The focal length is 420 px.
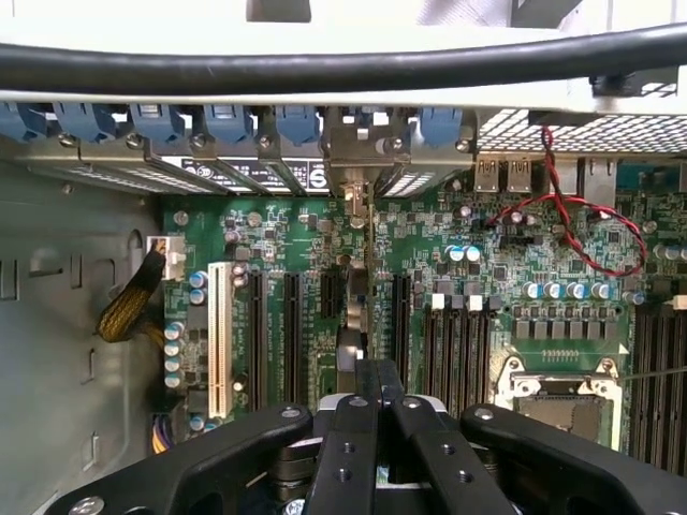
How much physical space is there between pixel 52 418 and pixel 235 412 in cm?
10.1

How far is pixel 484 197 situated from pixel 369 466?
191mm

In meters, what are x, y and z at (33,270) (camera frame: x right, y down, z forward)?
(-0.111, 0.003, 0.150)

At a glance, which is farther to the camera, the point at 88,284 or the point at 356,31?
the point at 88,284

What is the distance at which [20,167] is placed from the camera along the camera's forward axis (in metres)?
0.140

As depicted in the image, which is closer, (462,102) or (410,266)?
(462,102)

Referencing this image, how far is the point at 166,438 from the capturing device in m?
0.216

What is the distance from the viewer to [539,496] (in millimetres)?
94

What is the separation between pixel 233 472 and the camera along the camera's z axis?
0.301ft

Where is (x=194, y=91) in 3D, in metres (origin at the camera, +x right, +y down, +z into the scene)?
(-0.029, -0.033, 0.081)

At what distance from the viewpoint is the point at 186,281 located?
0.242 metres

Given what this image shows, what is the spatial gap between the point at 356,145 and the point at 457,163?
0.105ft

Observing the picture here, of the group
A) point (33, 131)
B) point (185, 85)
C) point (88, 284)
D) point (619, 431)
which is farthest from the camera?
point (619, 431)

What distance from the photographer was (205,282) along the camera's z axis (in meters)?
0.240

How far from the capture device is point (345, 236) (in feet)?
0.797

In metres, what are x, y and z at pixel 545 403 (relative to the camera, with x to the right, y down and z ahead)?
(0.119, 0.083, 0.246)

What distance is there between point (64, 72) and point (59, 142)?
0.062m

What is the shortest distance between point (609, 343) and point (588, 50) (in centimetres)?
21.9

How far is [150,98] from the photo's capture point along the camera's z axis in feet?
0.274

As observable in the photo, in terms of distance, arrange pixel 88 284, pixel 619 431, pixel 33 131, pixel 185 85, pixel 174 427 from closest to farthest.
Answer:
1. pixel 185 85
2. pixel 33 131
3. pixel 88 284
4. pixel 174 427
5. pixel 619 431

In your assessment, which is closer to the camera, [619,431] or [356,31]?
[356,31]

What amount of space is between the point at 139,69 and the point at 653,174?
265 mm

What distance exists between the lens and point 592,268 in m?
0.243
